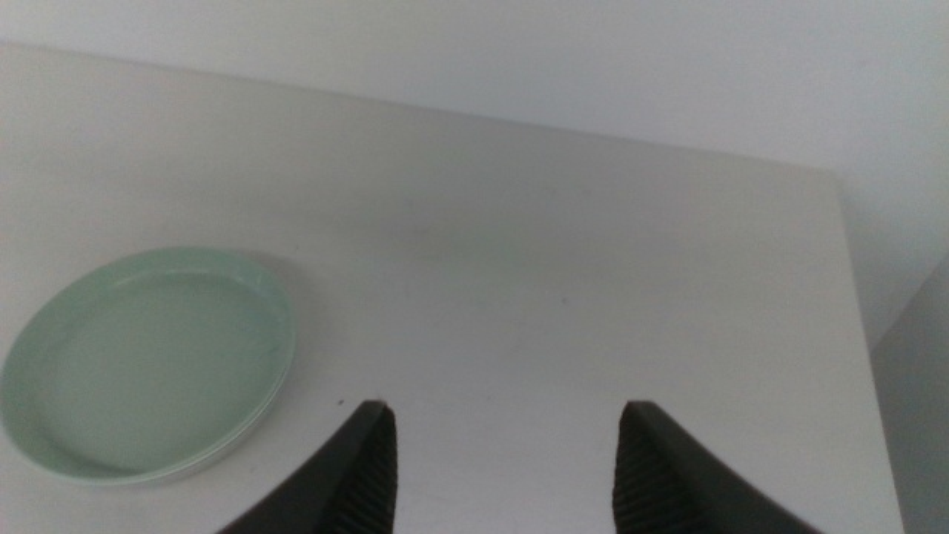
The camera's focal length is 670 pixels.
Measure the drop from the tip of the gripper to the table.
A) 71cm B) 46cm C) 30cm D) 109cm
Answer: C)
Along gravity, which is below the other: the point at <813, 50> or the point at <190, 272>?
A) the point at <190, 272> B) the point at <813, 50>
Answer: A)
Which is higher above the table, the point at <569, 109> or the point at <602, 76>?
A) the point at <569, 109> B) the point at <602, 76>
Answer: B)
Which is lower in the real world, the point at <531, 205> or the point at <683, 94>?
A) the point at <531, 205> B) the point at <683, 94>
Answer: A)
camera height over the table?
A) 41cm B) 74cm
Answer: A)
